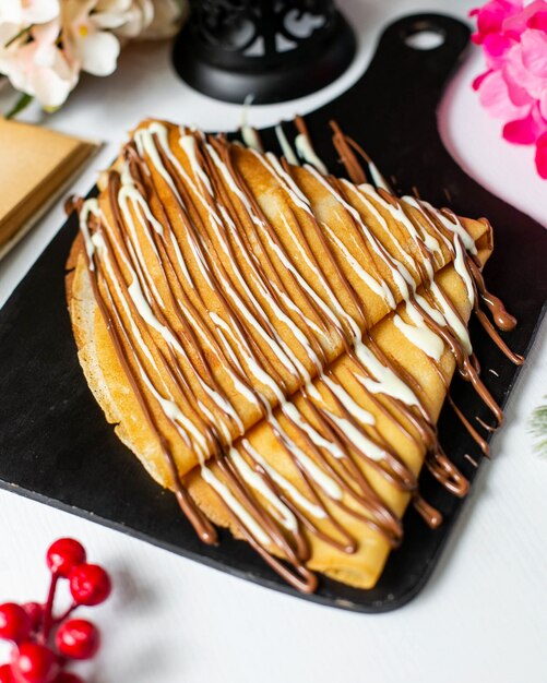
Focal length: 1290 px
depth of the hole in board handle (centimeters): 69.7
the red berry @ <78, 639> distance from viewpoint (centimeters): 47.3
3D dist the spot at <478, 202> to the flower petal @ <499, 98> (centimeters): 5.9
